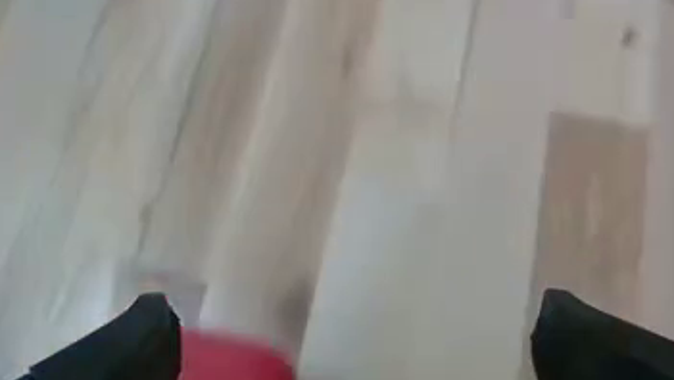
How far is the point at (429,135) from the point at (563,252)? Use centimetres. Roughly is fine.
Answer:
8 centimetres or so.
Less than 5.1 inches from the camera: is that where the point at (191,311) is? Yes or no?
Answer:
No.
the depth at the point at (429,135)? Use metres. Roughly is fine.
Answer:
0.31 metres from the camera.
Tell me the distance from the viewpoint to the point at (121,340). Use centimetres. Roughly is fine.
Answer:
8 centimetres from the camera.
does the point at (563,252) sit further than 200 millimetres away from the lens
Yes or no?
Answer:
Yes.
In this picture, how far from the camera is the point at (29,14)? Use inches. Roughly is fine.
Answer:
I'd say 12 inches.
